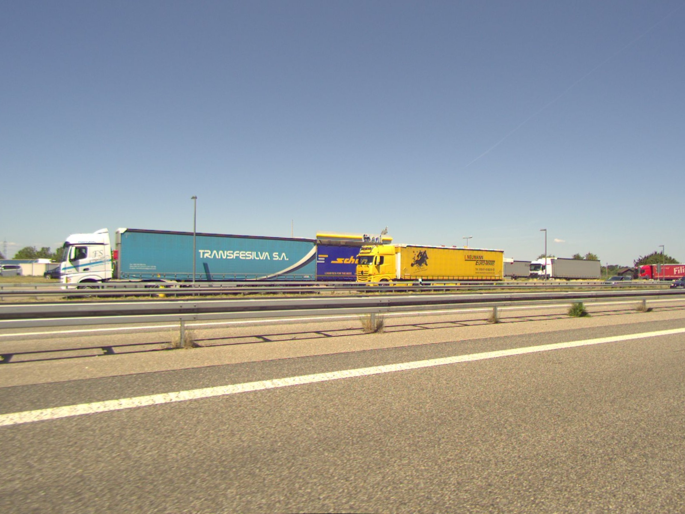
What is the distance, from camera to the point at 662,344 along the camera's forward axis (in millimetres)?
8061

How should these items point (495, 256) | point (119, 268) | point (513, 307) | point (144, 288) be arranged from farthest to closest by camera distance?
point (495, 256)
point (119, 268)
point (144, 288)
point (513, 307)

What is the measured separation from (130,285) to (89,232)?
455 cm

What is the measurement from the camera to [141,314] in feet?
21.3

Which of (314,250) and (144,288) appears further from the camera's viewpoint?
(314,250)

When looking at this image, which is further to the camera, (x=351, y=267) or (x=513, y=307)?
(x=351, y=267)

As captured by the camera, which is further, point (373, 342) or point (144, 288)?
point (144, 288)

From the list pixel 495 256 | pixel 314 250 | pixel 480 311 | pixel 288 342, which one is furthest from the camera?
pixel 495 256

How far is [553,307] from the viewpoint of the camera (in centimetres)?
1478

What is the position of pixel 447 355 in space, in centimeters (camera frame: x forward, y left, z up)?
(663, -165, -148)

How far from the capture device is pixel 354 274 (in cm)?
3662

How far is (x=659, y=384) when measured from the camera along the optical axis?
5.32m

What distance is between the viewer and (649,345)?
7871 mm

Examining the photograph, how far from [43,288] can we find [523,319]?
2203 centimetres

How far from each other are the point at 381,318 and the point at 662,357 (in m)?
4.85

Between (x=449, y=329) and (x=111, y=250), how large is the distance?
24416 millimetres

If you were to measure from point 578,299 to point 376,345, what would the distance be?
358 inches

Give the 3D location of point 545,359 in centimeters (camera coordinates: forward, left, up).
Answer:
(660, -316, -154)

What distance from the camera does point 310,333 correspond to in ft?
27.5

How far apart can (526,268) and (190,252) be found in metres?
61.0

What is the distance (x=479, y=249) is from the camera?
4177cm

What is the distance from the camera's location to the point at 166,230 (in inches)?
1058

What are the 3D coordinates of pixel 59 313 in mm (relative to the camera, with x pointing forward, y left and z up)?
(5961, 4043, -780)
